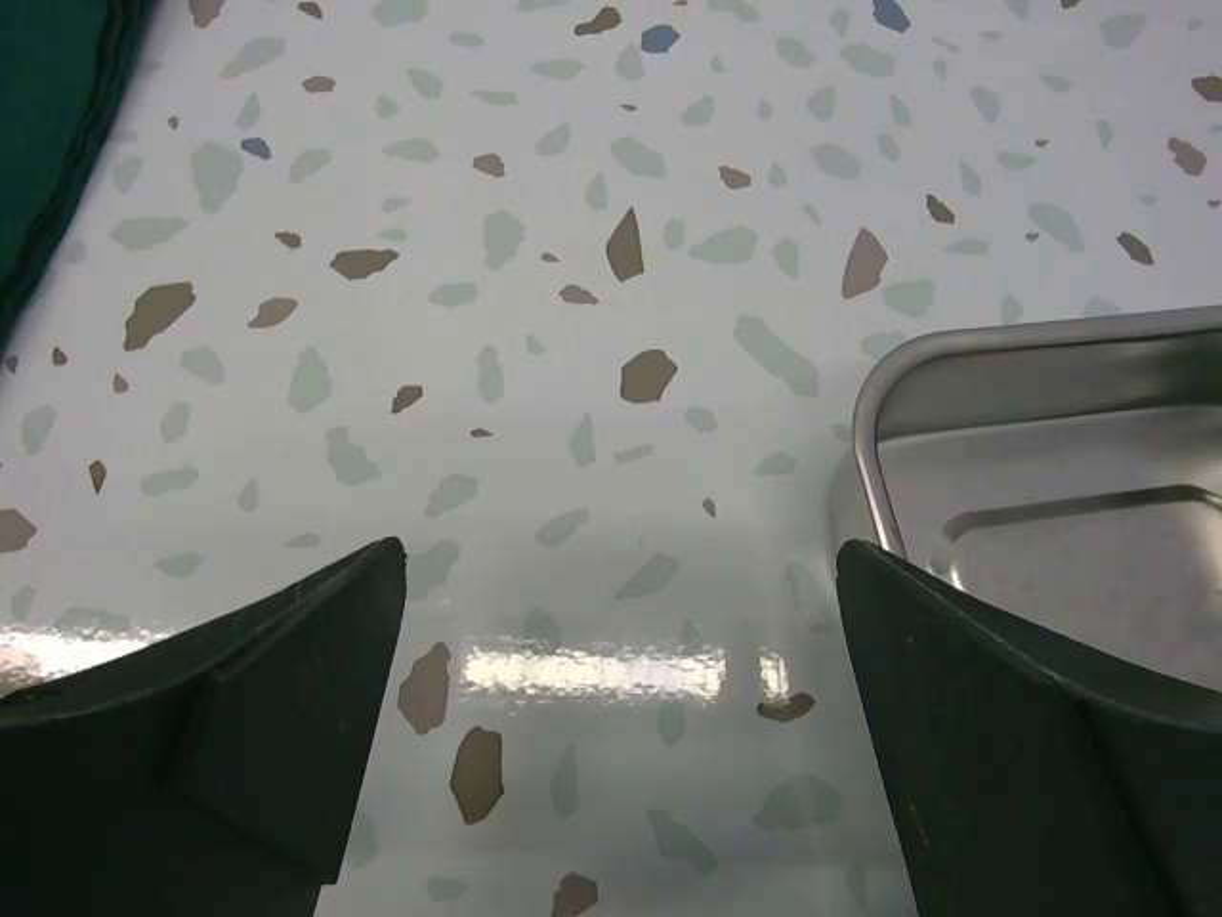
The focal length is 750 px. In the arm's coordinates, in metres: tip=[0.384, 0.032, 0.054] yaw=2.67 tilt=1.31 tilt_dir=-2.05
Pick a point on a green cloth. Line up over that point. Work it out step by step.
Green cloth: pixel (65, 48)
Where the gripper would land: (613, 612)
Offset right in the image ≈ -0.174 m
Offset up in the image ≈ 0.172 m
Image right, in the arm's axes = (cos(yaw), sin(yaw)) = (cos(2.67), sin(2.67)) = (-0.891, 0.454)
Image up, in the arm's axes = (-sin(yaw), cos(yaw)) = (-0.454, -0.891)
Move = offset right × image right + offset up × image up = -0.174 × (-0.891, 0.454) + 0.172 × (-0.454, -0.891) = (0.077, -0.232) m
New position = tip + move = (0.384, 0.032) + (0.077, -0.232) = (0.461, -0.200) m
Length of the move = √(0.077² + (-0.232)²) = 0.244 m
Lined up before the move (within 0.02 m)? 0.244 ≥ 0.02, so no
